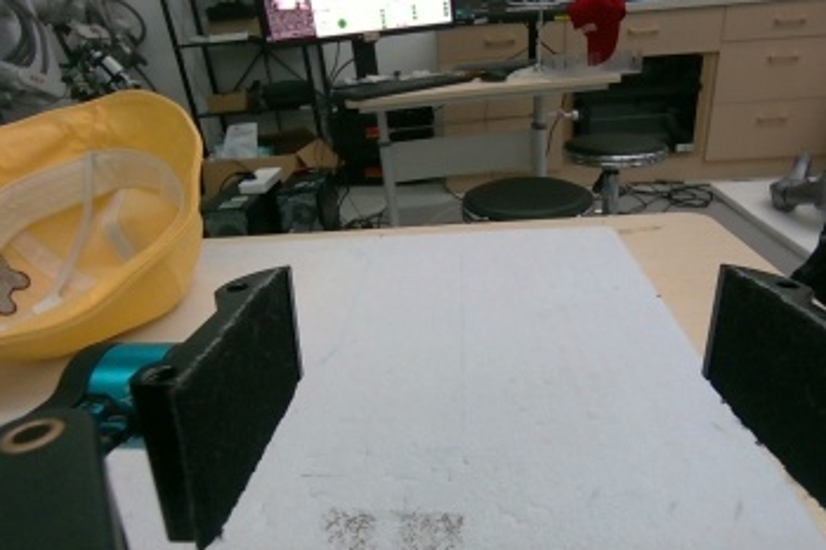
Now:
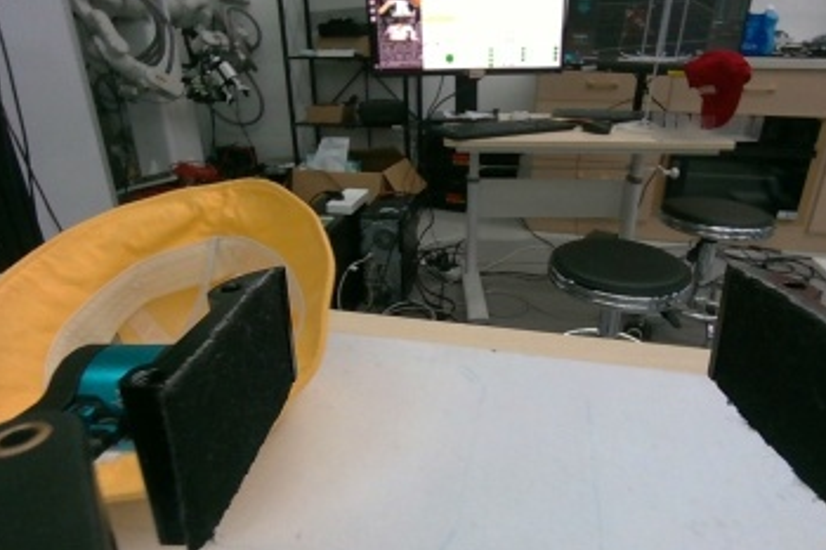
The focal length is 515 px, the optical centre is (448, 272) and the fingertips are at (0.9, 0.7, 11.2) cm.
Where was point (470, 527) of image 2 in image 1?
[351, 343]
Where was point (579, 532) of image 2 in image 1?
[445, 331]
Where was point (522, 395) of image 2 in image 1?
[404, 259]
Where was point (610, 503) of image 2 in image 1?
[474, 311]
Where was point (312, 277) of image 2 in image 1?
[184, 164]
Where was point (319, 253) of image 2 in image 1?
[188, 140]
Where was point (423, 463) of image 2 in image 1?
[312, 313]
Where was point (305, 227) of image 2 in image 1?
[174, 124]
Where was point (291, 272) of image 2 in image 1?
[168, 167]
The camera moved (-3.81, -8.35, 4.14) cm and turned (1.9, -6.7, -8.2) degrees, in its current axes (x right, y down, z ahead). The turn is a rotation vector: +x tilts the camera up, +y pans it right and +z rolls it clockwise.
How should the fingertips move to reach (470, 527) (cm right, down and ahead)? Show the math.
In image 1: (351, 343)
Lens distortion: small
Corrected for the turn = (351, 343) rotated by (-1.9, 6.7, 8.2) degrees = (402, 349)
Shift in y = 349 - 527 = -178 px
Pixels from centre = 349 - 272 = 77 px
Depth = (focal length * move down - pixels from centre * move ahead) / shift = (515 * (-8.35) - 77 * 4.14) / (-178) = (-4300.25 - 318.78) / (-178) = -4619.03 / (-178) = 25.9 cm
Right of the camera = (x - centre x) * depth / focal length = (470 - 448) * 25.9 / 515 = 1.1 cm
Down from the camera = (y - centre y) * depth / focal length = (527 - 272) * 25.9 / 515 = 12.8 cm
From the fingertips = (right, down, depth) - fingertips = (1.1, 12.8, 25.9) - (0.9, 0.7, 11.2) = (0.2, 12.1, 14.7) cm
Would closing now pinch that exact spot? no
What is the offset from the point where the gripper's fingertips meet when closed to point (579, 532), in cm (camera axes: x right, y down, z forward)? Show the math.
In image 1: (445, 331)
Lens distortion: small
Corrected for the turn = (445, 331) rotated by (-1.9, 6.7, 8.2) degrees = (496, 352)
Shift in y = 352 - 532 = -180 px
Pixels from centre = 352 - 272 = 80 px
Depth = (focal length * move down - pixels from centre * move ahead) / shift = (515 * (-8.35) - 80 * 4.14) / (-180) = (-4300.25 - 331.2) / (-180) = -4631.45 / (-180) = 25.7 cm
Right of the camera = (x - centre x) * depth / focal length = (579 - 448) * 25.7 / 515 = 6.5 cm
Down from the camera = (y - centre y) * depth / focal length = (532 - 272) * 25.7 / 515 = 13.0 cm
From the fingertips = (right, down, depth) - fingertips = (6.5, 13.0, 25.7) - (0.9, 0.7, 11.2) = (5.6, 12.3, 14.5) cm
Would closing now pinch that exact spot? no
